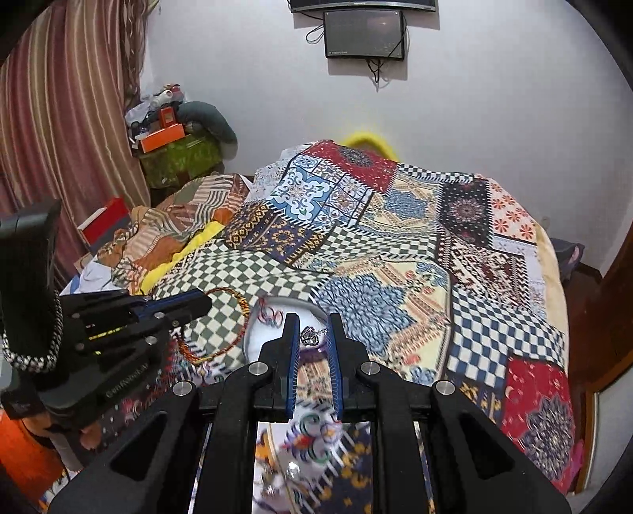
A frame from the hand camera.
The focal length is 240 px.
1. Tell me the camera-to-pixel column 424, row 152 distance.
roughly 44.7 inches
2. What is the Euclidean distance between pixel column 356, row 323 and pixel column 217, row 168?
roughly 68.3 inches
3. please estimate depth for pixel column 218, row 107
roughly 54.1 inches
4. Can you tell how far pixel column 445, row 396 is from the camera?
roughly 2.2 inches
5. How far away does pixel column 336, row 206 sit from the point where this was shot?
roughly 20.3 inches
